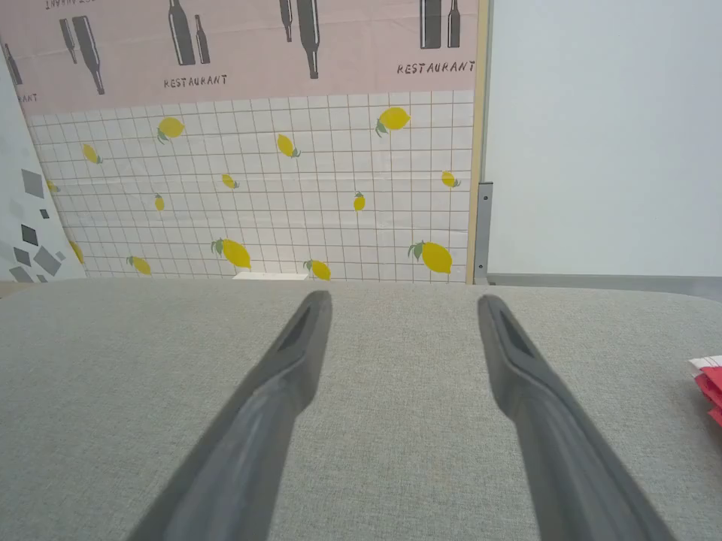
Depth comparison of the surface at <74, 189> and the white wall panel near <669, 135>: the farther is the surface at <74, 189>.
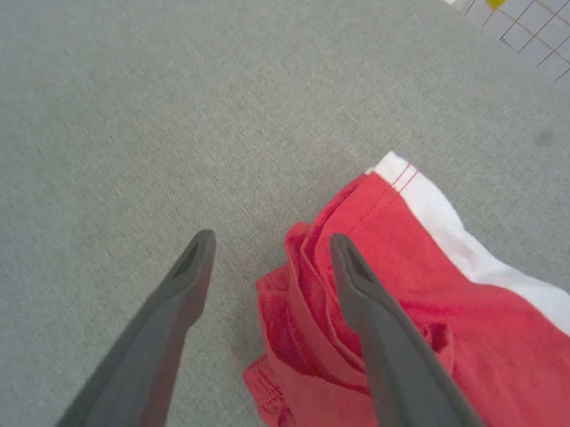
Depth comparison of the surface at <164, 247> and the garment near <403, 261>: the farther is the surface at <164, 247>.
